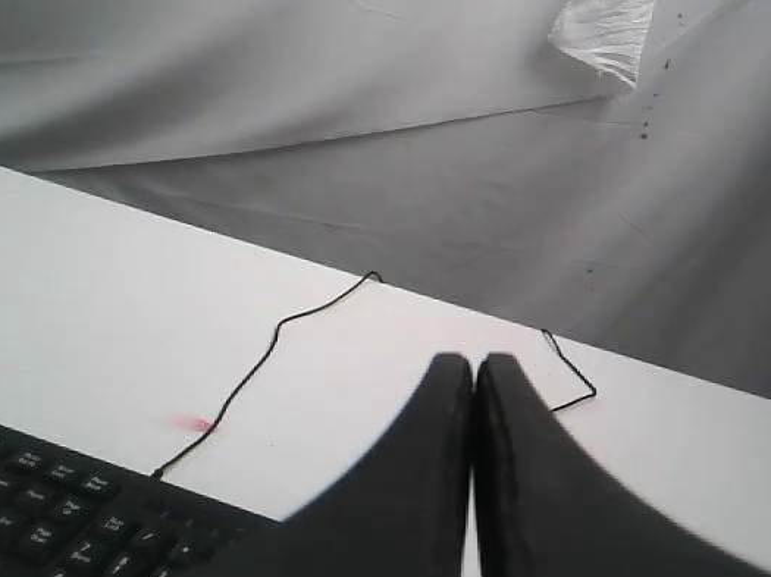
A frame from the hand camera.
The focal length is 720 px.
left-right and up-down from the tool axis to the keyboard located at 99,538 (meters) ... left: 0.168 / down: 0.173
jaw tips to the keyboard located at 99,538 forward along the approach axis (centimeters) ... 16.9
